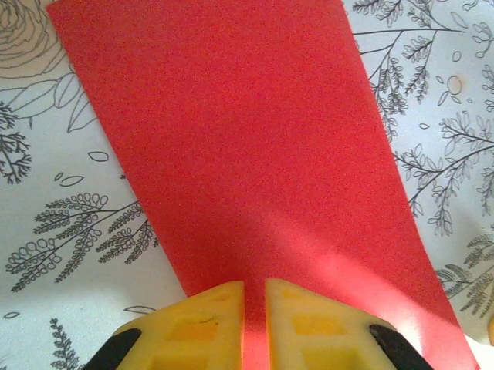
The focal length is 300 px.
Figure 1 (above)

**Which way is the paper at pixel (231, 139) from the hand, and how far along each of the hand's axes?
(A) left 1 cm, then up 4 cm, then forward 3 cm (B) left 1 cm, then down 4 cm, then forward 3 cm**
(A)

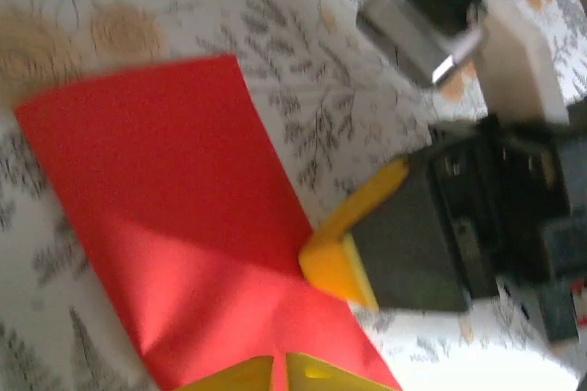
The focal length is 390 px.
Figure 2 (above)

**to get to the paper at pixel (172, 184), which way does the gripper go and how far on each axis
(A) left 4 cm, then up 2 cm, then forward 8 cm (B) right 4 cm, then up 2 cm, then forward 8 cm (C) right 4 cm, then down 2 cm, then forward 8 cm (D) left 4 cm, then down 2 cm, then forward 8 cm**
(A)

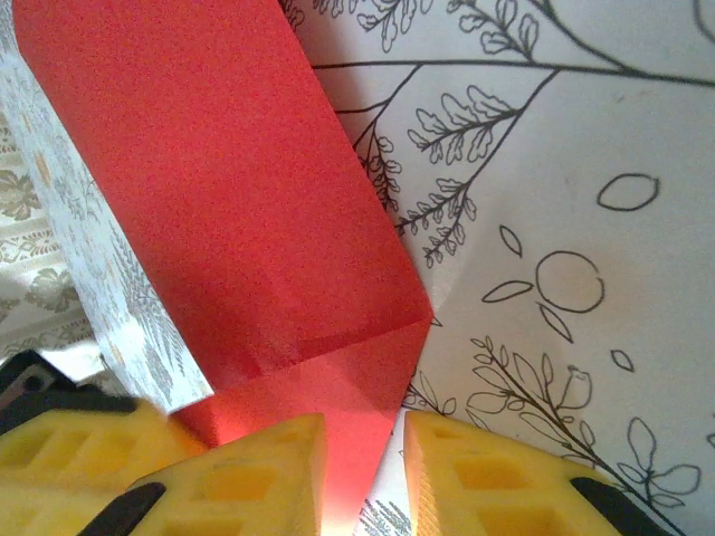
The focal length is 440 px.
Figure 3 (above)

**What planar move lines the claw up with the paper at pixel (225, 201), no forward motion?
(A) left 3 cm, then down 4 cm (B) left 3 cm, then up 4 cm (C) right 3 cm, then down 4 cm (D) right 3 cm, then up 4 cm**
(B)

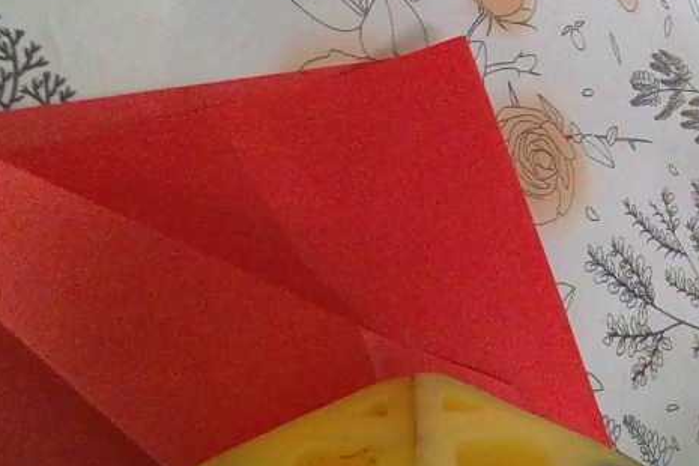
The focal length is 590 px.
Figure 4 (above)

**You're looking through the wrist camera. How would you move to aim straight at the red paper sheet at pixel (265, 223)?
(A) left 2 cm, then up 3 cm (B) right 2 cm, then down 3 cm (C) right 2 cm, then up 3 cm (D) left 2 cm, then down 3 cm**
(A)

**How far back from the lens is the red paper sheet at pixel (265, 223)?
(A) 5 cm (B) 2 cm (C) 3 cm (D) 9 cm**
(D)

